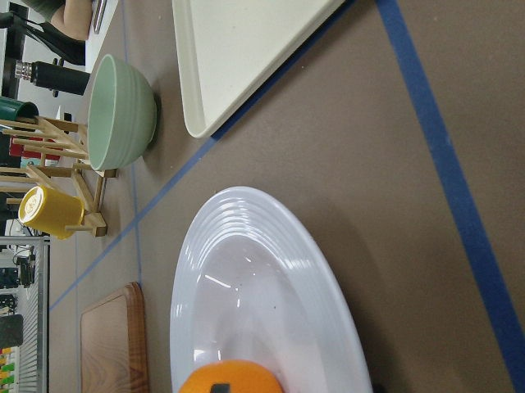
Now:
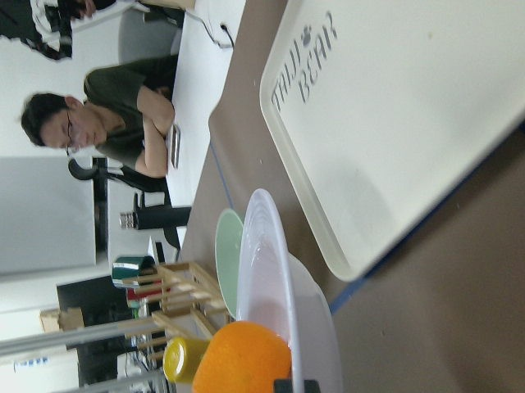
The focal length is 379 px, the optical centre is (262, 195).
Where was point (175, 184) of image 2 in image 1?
[91, 53]
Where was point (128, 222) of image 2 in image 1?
[24, 72]
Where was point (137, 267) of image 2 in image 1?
[13, 110]
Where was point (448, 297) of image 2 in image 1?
[270, 157]
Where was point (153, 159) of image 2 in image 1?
[73, 17]
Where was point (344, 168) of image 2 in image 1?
[225, 22]
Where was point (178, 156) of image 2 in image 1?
[101, 20]
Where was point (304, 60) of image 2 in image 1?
out of view
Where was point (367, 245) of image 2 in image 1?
[223, 105]
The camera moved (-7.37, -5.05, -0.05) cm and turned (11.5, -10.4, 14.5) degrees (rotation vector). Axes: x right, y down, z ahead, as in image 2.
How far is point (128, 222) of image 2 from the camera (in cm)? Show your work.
Same point in image 1: (24, 72)
Lens distortion: small
With the camera's turn undone = (24, 72) rotated by (-11.5, 10.4, -14.5) degrees = (104, 206)
Parallax in x = 104 - 128 = -24 px
Pixels from centre = 104 - 262 = -158 px
Depth = (focal length × move right - pixels from centre × move ahead) / parallax = (379 × (-7.37) - (-158) × (-0.05)) / (-24) = (-2793.23 - 7.9) / (-24) = -2801.13 / (-24) = 116.7 cm
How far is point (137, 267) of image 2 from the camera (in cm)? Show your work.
Same point in image 1: (13, 110)
Lens distortion: small
With the camera's turn undone = (13, 110) rotated by (-11.5, 10.4, -14.5) degrees = (100, 241)
Parallax in x = 100 - 137 = -37 px
Pixels from centre = 100 - 262 = -162 px
Depth = (focal length × move right - pixels from centre × move ahead) / parallax = (379 × (-7.37) - (-162) × (-0.05)) / (-37) = (-2793.23 - 8.1) / (-37) = -2801.33 / (-37) = 75.7 cm
